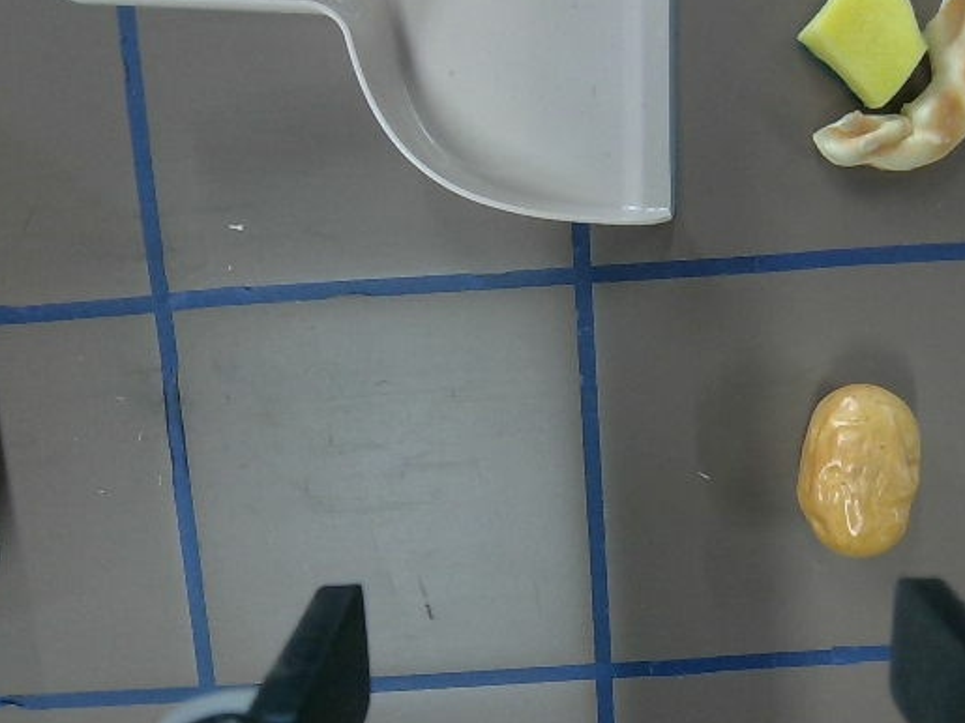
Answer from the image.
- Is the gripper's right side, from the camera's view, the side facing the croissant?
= yes
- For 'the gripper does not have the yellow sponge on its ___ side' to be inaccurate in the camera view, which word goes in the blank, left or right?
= right
